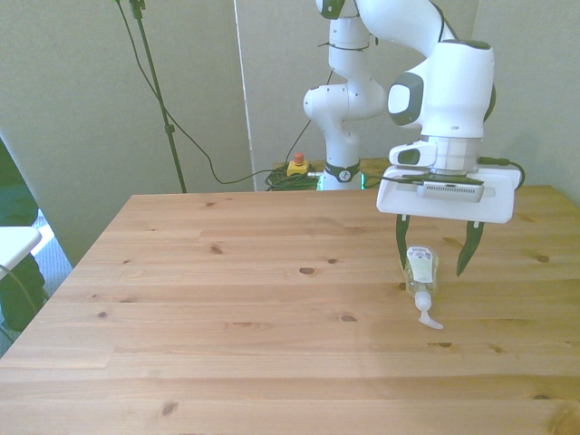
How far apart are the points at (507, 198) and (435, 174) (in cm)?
10.7
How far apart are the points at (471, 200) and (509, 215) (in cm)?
5.7
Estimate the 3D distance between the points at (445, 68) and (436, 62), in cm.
2.0
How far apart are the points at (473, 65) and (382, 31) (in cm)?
26.6
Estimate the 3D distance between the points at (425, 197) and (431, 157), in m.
0.07
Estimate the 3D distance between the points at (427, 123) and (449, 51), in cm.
9.7
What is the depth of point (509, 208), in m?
0.52
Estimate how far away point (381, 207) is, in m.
0.57
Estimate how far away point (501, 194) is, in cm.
51.9
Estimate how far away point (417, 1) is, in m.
0.63
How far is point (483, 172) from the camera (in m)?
0.52
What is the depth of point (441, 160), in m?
0.51
